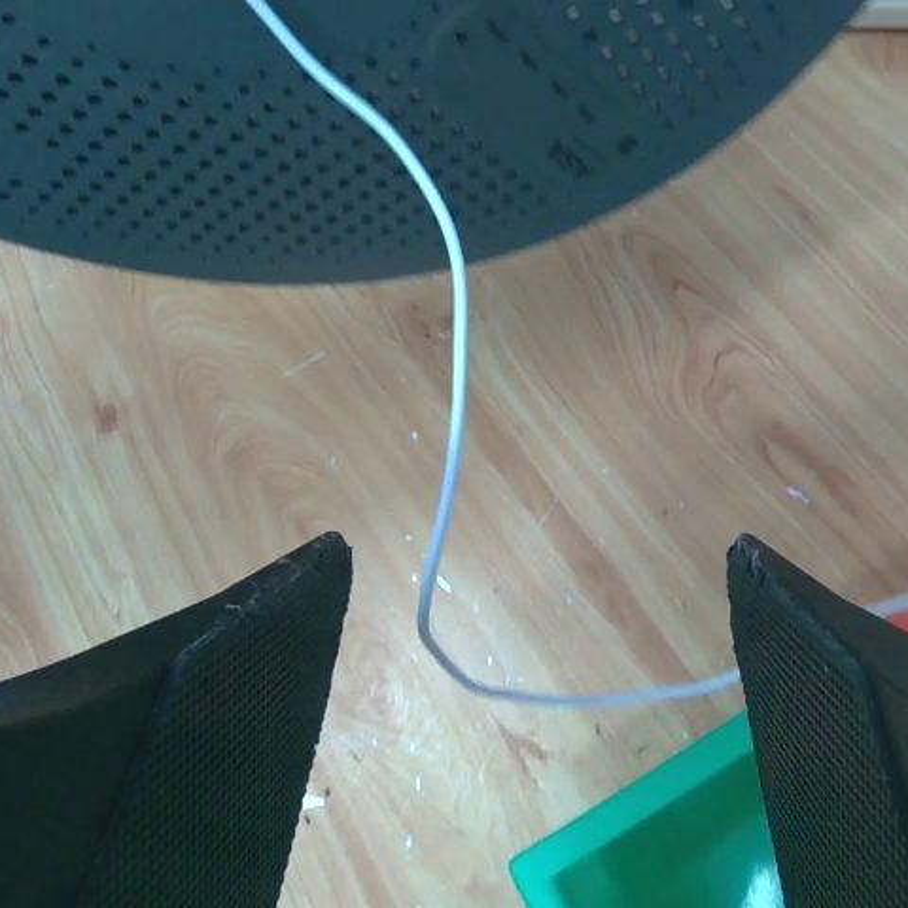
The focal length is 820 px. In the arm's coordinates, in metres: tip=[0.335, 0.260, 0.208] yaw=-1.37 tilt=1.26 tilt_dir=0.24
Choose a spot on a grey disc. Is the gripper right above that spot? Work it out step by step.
Grey disc: at (110, 131)
Spot straight below the gripper: (613, 680)
Gap right in the image ≈ -0.057 m
Gap up in the image ≈ 0.054 m
Image right, in the arm's axes = (cos(yaw), sin(yaw)) = (cos(-1.37), sin(-1.37)) = (0.199, -0.980)
Image up, in the arm's axes = (-sin(yaw), cos(yaw)) = (0.980, 0.199)
Move = gap right × image right + gap up × image up = -0.057 × (0.199, -0.980) + 0.054 × (0.980, 0.199) = (0.042, 0.067) m
Goal = tip + move = (0.335, 0.260) + (0.042, 0.067) = (0.377, 0.327) m
Distance to move = √(0.042² + 0.067²) = 0.079 m
Lined up (within 0.02 m)? 0.079 ≥ 0.02, so no
